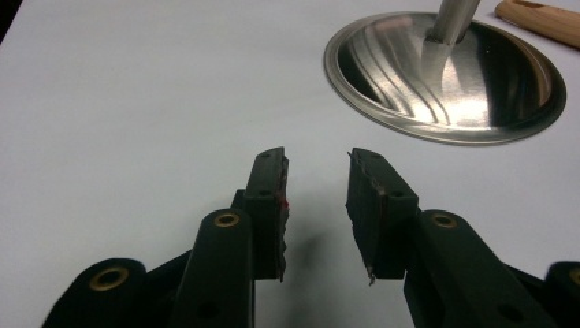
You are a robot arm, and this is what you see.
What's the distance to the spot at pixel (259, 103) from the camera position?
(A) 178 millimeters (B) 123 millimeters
A
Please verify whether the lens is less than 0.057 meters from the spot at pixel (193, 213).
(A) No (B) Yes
A
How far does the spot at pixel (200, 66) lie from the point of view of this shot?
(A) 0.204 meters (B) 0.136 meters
A
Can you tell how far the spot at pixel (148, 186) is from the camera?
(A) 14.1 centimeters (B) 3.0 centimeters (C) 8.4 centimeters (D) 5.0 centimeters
A
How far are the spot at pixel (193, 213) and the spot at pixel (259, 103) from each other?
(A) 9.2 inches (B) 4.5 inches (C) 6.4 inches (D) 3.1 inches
D
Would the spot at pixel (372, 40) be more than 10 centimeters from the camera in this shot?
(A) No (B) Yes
B
